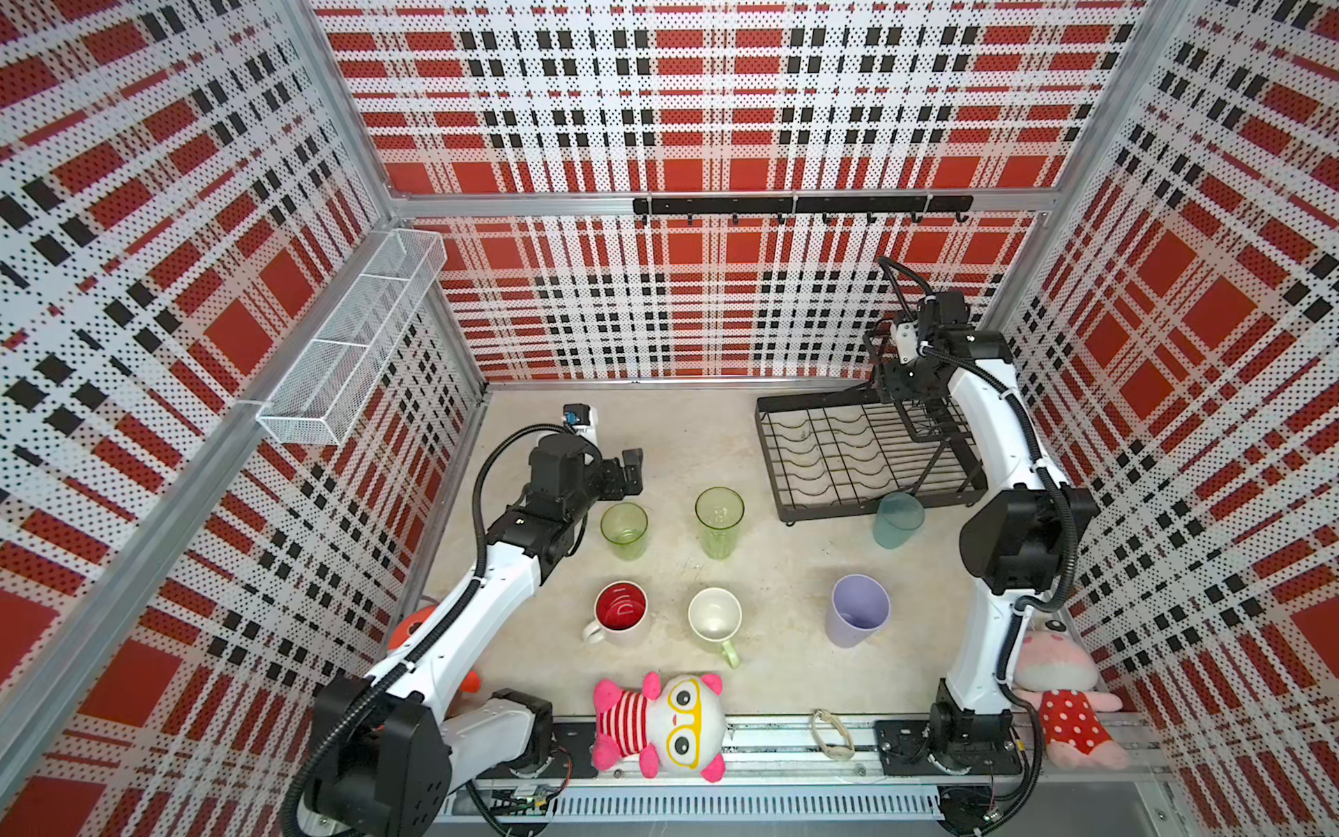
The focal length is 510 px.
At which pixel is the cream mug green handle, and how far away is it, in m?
(715, 615), 0.871 m
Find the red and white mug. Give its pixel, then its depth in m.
(620, 606), 0.866 m
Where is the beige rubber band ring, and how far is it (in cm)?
(846, 752), 73.0 cm
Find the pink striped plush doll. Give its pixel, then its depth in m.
(678, 724), 0.700 m
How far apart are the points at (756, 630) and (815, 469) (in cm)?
35.0
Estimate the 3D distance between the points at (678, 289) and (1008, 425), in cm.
71.6
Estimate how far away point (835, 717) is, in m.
0.767
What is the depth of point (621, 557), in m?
0.946
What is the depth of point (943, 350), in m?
0.651
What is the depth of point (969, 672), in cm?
63.2
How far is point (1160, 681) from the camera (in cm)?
74.7
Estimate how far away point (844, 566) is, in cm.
94.1
